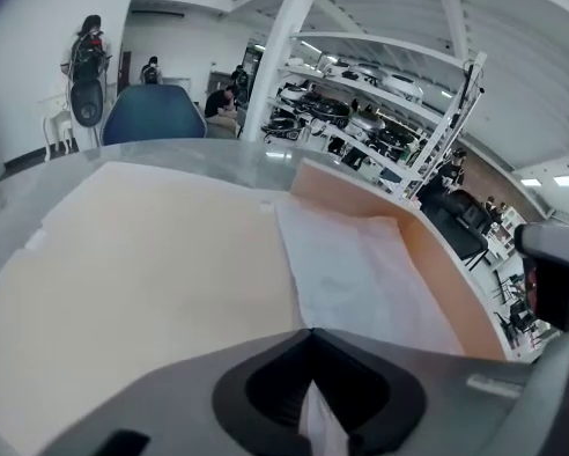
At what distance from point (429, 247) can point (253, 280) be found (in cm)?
22.7

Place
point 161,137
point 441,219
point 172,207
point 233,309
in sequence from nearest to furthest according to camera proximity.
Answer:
point 233,309 < point 172,207 < point 161,137 < point 441,219

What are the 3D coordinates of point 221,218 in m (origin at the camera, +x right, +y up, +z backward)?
(-0.068, 0.011, -0.187)

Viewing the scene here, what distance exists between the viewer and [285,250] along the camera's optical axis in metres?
0.173

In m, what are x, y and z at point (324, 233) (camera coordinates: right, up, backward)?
(0.047, -0.006, -0.200)

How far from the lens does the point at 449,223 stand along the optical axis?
2.622 feet

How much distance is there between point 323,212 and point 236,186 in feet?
0.413

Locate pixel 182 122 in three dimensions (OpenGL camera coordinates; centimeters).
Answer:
(-46.8, 48.0, -69.1)

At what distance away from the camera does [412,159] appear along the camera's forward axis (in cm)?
102.3

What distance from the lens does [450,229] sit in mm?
805

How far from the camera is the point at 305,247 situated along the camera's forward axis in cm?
17.8

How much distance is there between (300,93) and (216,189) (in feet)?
6.927

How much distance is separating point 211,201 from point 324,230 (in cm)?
13.9

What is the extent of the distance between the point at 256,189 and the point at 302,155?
27.1 centimetres

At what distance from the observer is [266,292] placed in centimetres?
13.5

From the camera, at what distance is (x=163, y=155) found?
0.269m

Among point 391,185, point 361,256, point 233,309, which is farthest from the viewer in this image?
point 391,185

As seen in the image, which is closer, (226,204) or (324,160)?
(226,204)

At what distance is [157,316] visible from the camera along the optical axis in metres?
0.099

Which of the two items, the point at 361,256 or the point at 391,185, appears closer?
the point at 361,256

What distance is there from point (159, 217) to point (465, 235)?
1346mm

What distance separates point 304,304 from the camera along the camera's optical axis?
127 mm

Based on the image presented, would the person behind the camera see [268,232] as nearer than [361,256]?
No
